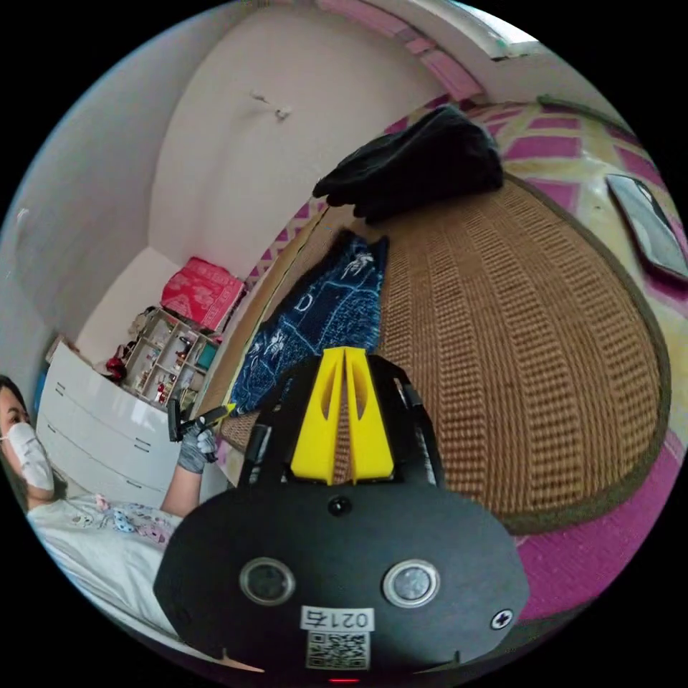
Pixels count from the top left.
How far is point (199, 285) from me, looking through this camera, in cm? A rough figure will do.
251 centimeters.
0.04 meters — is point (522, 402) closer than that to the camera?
No.
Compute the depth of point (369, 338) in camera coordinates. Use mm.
266 millimeters.
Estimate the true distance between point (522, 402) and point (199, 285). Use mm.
3523 millimeters.
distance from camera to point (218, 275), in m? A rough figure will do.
2.67 meters.
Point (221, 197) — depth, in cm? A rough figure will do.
175 centimeters.
